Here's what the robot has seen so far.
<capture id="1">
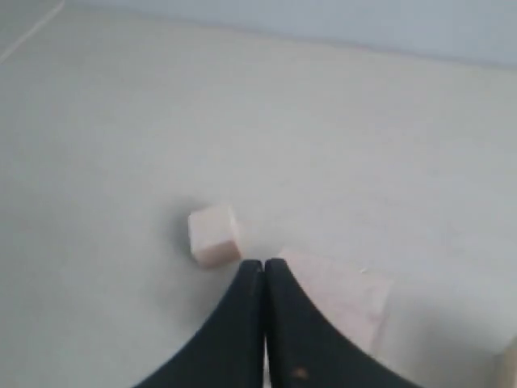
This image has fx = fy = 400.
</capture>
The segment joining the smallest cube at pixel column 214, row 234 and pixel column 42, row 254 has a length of 0.218 metres.
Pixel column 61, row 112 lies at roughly 0.591 metres from the camera.
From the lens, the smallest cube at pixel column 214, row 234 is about 0.360 metres away.
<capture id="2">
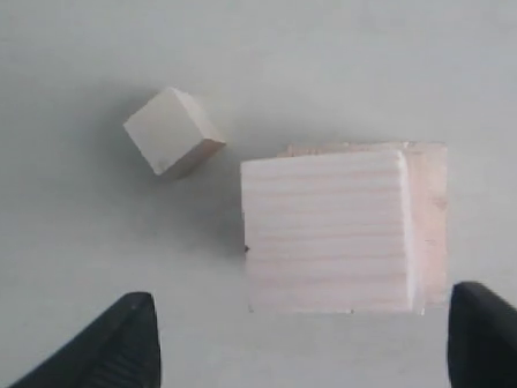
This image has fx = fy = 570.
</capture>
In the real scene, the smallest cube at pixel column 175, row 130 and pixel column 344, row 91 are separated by 0.110 metres, point to point.
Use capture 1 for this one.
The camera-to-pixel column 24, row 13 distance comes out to 0.813 metres.
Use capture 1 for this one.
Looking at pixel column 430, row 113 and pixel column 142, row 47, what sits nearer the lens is pixel column 430, row 113.
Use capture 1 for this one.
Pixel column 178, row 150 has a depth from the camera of 0.489 metres.
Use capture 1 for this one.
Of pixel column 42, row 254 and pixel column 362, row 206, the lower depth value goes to pixel column 362, row 206.
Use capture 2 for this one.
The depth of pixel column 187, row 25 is 0.391 metres.
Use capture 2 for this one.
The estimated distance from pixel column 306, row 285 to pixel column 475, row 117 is 0.208 metres.
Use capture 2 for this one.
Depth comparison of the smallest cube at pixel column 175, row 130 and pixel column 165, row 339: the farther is the smallest cube at pixel column 175, row 130.
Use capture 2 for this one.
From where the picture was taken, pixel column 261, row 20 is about 0.376 metres away.
